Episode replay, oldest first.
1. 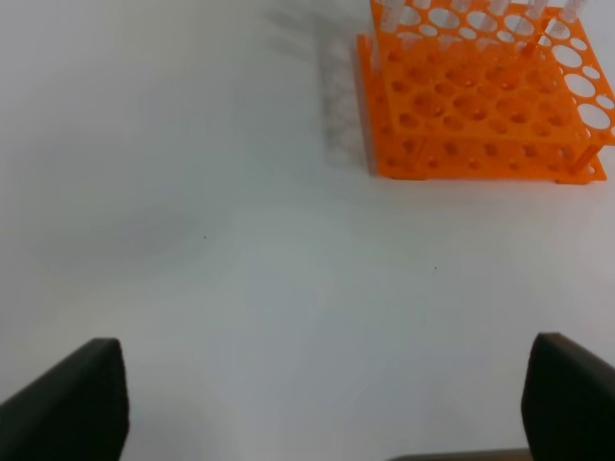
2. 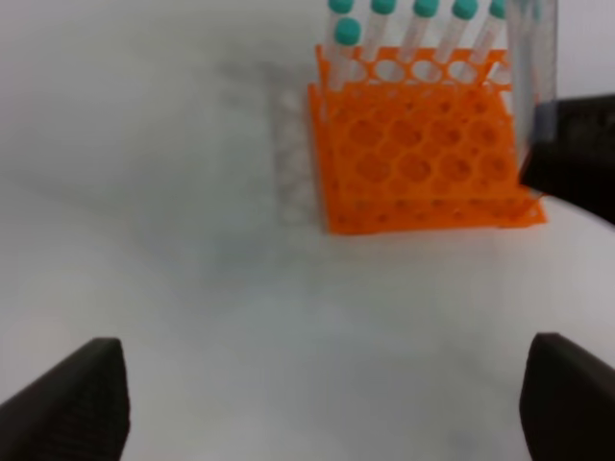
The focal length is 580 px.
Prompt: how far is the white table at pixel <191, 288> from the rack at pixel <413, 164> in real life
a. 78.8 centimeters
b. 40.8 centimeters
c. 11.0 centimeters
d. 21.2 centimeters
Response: d.

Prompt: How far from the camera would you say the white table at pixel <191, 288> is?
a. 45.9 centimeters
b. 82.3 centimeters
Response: a.

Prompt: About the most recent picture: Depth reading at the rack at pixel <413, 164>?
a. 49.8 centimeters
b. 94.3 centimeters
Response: a.

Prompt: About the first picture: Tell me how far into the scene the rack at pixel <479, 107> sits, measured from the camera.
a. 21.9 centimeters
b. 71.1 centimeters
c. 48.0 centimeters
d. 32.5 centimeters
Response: c.

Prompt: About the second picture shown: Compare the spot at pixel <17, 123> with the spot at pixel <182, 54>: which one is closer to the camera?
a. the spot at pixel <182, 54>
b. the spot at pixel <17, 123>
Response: b.

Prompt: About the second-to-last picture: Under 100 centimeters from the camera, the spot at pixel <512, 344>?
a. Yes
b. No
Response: a.

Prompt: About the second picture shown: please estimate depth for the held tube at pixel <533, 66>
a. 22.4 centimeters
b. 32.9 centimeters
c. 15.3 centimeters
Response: a.

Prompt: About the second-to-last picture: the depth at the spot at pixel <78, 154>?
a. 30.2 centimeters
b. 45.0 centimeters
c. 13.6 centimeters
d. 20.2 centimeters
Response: b.

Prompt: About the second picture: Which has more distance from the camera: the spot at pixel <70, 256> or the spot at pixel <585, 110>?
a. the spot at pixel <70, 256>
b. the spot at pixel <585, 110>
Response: a.

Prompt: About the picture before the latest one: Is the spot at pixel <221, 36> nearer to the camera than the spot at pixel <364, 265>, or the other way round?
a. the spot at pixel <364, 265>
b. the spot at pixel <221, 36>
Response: a.

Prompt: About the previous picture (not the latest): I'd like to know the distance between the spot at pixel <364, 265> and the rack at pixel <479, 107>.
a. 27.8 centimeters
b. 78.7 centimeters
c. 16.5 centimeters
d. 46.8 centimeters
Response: c.

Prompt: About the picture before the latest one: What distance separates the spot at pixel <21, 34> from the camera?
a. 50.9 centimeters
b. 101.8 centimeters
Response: a.

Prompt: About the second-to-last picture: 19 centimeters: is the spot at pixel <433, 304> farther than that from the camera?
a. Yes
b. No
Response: a.

